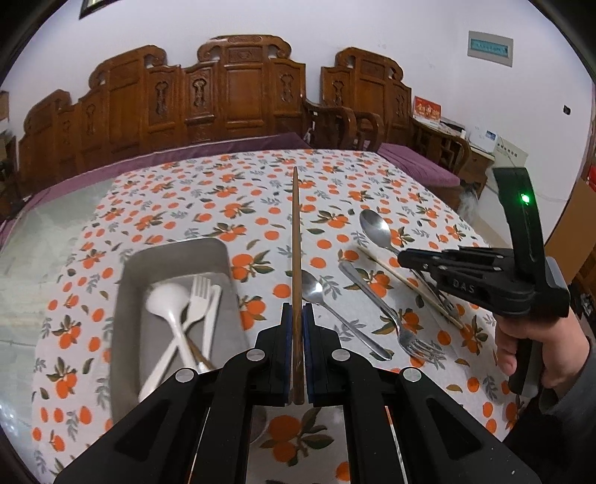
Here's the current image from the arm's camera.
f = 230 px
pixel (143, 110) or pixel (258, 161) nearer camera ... pixel (258, 161)
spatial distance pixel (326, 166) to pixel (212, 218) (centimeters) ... 34.6
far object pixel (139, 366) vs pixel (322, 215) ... pixel (322, 215)
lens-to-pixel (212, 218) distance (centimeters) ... 35.9
